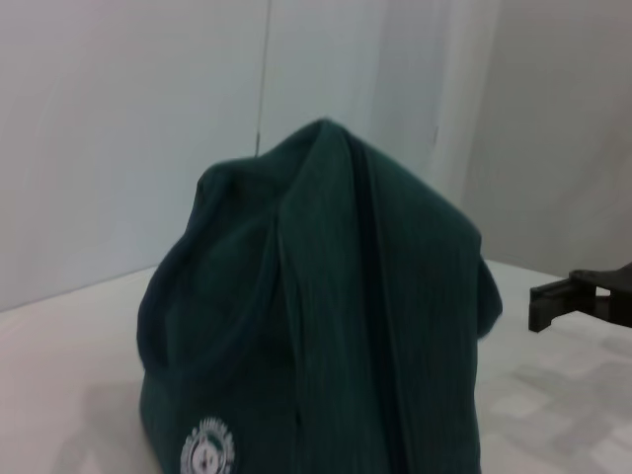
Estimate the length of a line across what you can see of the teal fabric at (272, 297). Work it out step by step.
Physical span ≈ 18.3 cm
Edge pixels: (145, 297), (498, 297)
Apparent span = 498 - 145 = 353 px
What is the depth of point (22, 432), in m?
0.368
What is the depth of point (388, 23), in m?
0.974
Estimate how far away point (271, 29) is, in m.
0.716
